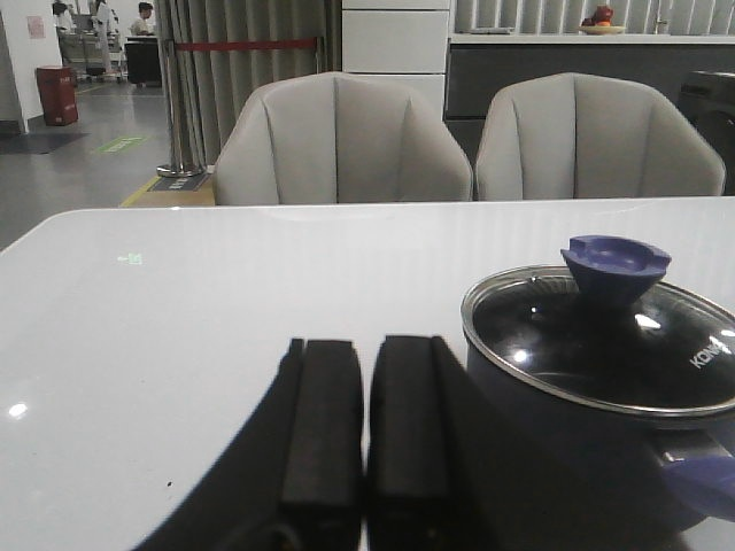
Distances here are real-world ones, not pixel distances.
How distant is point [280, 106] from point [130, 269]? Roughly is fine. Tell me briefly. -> Roughly 524 mm in a straight line.
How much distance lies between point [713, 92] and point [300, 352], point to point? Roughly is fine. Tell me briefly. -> They're about 2250 mm apart.
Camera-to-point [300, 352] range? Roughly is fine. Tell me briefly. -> 105 mm or so.
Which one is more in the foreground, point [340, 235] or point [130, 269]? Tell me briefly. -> Point [130, 269] is in front.
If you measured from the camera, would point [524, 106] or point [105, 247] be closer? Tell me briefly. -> Point [105, 247], by the look of it.
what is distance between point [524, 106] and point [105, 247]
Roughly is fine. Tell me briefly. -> Best guess: 814 mm.
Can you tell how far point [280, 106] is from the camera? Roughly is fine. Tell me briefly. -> Close to 1057 mm.
